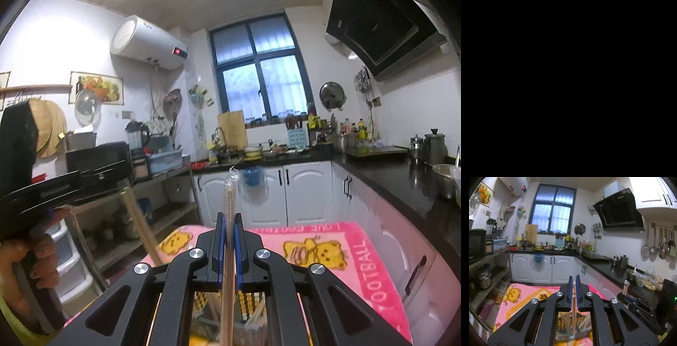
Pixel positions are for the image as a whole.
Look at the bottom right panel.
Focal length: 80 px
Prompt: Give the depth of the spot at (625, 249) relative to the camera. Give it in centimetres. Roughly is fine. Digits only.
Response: 105

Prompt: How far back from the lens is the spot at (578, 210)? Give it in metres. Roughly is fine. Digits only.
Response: 1.88

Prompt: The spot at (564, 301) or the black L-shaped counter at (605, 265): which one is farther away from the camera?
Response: black L-shaped counter at (605, 265)

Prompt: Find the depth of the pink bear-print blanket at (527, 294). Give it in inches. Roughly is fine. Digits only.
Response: 20

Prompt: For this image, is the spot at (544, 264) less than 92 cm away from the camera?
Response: no

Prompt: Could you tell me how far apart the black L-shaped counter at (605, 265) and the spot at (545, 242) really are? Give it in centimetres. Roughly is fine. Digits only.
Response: 145

